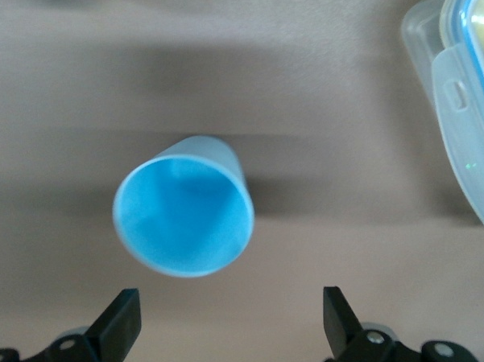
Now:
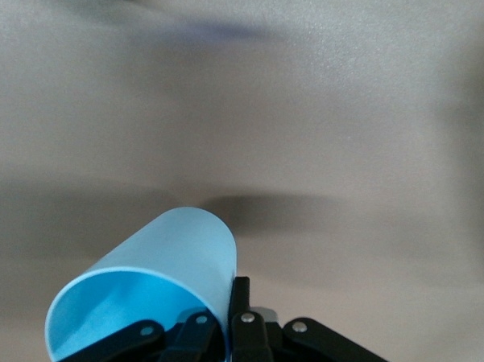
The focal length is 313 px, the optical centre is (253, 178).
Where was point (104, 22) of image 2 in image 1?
[76, 9]
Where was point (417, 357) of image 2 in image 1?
[379, 292]
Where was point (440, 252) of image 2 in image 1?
[384, 191]
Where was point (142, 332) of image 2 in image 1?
on the gripper
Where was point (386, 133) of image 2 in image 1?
[322, 87]
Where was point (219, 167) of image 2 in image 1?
[184, 128]
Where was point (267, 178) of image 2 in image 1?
[226, 134]
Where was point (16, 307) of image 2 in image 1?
[21, 272]
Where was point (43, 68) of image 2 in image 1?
[28, 53]
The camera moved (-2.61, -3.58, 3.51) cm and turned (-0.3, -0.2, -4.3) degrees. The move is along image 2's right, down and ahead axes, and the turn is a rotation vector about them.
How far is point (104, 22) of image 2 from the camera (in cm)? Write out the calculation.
In image 1: (76, 9)
Lens distortion: small
Corrected for the turn = (76, 9) rotated by (0.3, 0.2, 4.3) degrees = (90, -6)
Shift in y = -6 - 22 = -28 px
Pixels from centre = -6 - 178 = -184 px
Depth = (focal length · move down - pixels from centre · move ahead) / shift = (313 · (-3.58) - (-184) · 3.51) / (-28) = (-1120.54 - (-645.84)) / (-28) = -474.7 / (-28) = 17.0 cm
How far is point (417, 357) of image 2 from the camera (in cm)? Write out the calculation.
In image 1: (379, 292)
Lens distortion: small
Corrected for the turn = (379, 292) rotated by (0.3, 0.2, 4.3) degrees = (371, 299)
Shift in y = 299 - 357 = -58 px
Pixels from centre = 299 - 178 = 121 px
Depth = (focal length · move down - pixels from centre · move ahead) / shift = (313 · (-3.58) - 121 · 3.51) / (-58) = (-1120.54 - 424.71) / (-58) = -1545.25 / (-58) = 26.6 cm
